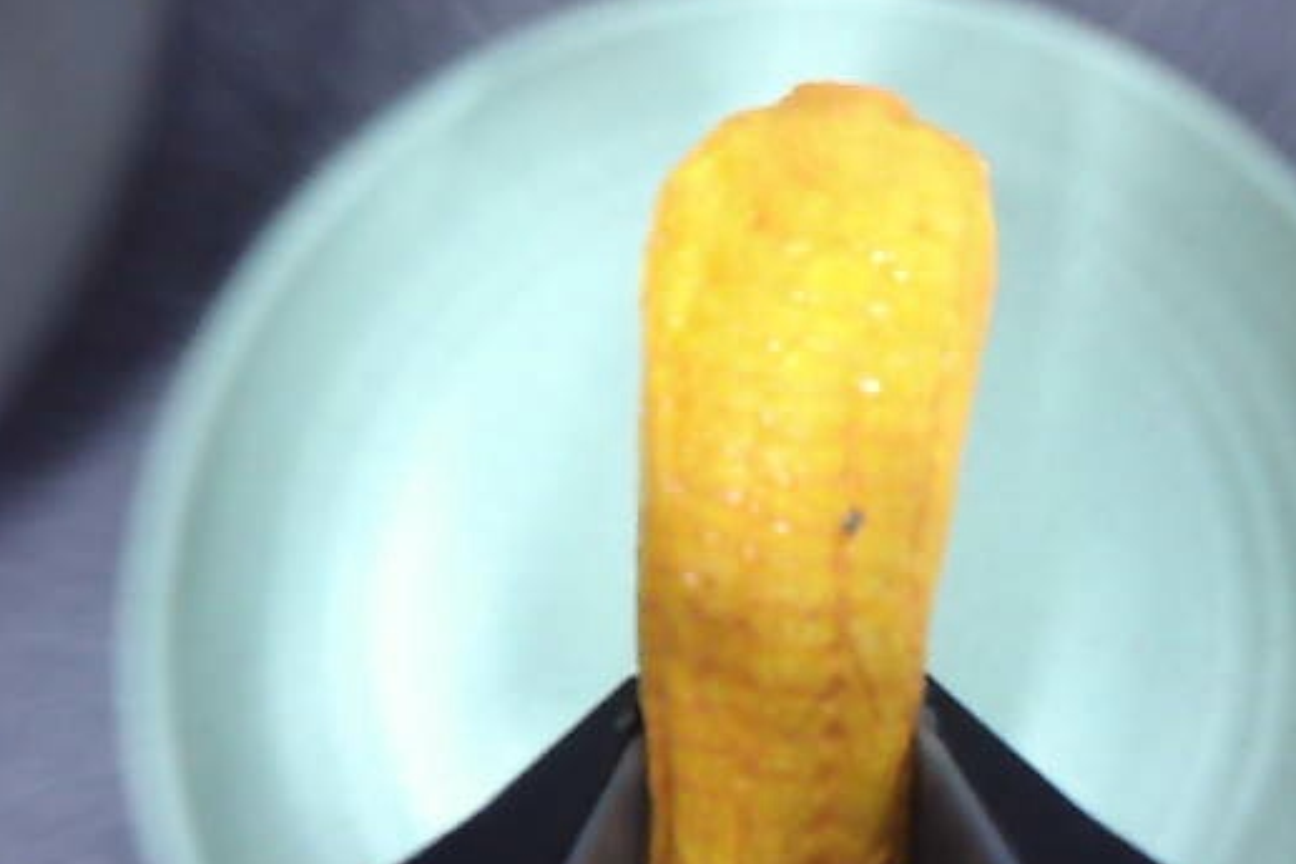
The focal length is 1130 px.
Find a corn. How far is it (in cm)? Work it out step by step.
Location: (804, 518)
Edge pixels: (640, 586), (933, 595)
Size in the image = √((933 - 640)² + (595 - 586)²) = 293 px
True size ≈ 2.8 cm
Distance = focal length × true size / size in the image = 1130 × 2.8 / 293 = 10.8 cm
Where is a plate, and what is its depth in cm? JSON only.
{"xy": [1211, 568], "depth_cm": 19.8}
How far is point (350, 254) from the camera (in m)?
0.177
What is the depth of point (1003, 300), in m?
0.199
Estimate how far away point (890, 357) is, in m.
0.101
